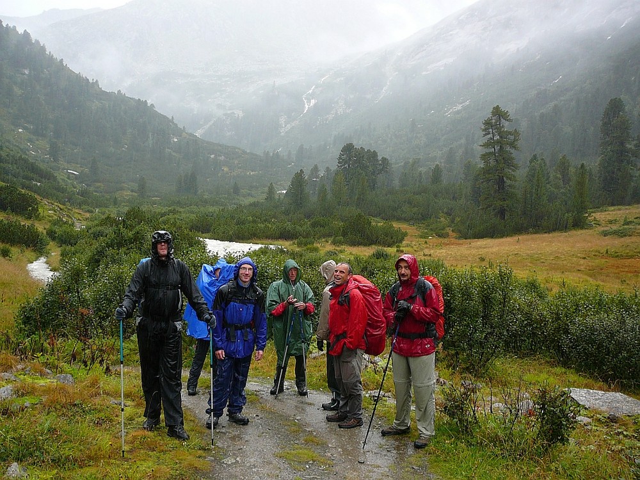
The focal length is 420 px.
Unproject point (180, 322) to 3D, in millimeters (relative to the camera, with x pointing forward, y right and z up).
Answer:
(4773, -1588, -945)

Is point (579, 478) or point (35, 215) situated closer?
point (579, 478)

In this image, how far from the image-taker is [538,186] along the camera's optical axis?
54812 millimetres

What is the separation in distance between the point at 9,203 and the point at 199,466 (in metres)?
40.5

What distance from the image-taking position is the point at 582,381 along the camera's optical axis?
10219 mm

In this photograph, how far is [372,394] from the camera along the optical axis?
727cm

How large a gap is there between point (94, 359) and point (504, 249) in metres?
37.6

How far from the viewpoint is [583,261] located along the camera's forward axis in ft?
105

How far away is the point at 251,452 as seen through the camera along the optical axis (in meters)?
4.65

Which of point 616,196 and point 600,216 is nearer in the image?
point 600,216

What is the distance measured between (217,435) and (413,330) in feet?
8.83

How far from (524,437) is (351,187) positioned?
71155 millimetres

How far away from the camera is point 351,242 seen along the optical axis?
4350 centimetres

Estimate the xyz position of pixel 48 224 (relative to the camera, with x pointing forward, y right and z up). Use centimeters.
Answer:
(3712, -2405, 139)

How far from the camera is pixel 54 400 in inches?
190

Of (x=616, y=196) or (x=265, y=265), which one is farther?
(x=616, y=196)

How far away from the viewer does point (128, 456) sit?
159 inches

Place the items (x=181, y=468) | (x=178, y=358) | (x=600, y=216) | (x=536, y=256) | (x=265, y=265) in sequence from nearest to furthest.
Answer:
1. (x=181, y=468)
2. (x=178, y=358)
3. (x=265, y=265)
4. (x=536, y=256)
5. (x=600, y=216)

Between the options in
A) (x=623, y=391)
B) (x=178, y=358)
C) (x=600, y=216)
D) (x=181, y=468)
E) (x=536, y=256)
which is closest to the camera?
(x=181, y=468)

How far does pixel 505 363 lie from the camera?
11188 mm

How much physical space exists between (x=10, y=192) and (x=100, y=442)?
4165cm

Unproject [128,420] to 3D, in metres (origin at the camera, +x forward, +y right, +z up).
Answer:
(5.04, -2.30, -2.18)

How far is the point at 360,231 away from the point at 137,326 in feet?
135
